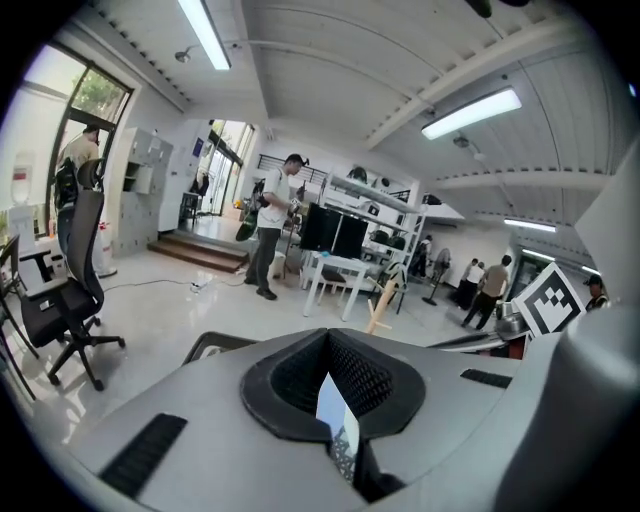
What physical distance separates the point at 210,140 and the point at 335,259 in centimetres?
515.9

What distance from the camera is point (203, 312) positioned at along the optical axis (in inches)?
46.70

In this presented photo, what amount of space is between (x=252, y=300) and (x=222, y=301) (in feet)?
1.14

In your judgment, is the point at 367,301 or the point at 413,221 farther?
the point at 413,221

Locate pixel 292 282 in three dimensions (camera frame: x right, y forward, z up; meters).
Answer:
(-0.547, 2.486, -0.470)

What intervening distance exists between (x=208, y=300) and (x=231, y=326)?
1.583 feet

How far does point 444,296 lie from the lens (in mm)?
3948

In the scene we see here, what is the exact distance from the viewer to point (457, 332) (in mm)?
2037

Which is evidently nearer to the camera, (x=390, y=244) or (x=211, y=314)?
(x=211, y=314)

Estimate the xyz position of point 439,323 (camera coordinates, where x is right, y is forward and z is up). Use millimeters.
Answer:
(2137, 2288, -1291)

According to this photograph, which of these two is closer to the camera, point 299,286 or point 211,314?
point 211,314

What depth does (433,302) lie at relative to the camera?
3214mm

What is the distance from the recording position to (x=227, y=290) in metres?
1.67

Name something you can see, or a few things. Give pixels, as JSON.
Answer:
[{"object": "plate", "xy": [335, 407]}]

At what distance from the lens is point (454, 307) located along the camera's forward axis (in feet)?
11.01

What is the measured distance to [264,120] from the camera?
2061mm

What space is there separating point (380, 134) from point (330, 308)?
2788mm

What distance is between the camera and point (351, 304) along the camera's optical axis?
1759mm
